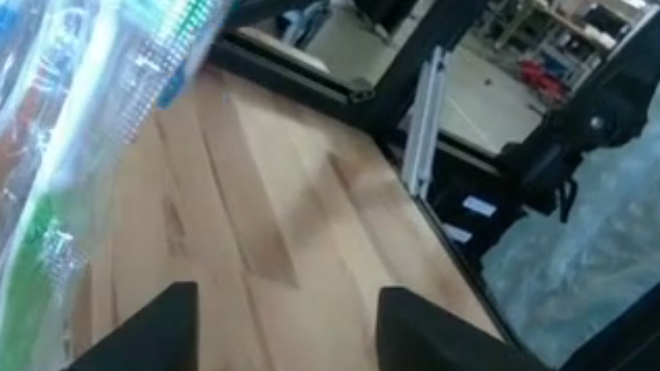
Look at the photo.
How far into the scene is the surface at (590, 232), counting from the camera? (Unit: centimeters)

Roughly 237.6cm from the viewpoint.

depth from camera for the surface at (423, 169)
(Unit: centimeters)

Depth: 66.1cm.

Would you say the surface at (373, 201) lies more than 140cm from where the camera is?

no

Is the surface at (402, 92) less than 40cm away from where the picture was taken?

no

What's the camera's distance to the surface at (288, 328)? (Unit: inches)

About 14.0in.

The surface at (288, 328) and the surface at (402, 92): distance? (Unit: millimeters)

About 393mm.

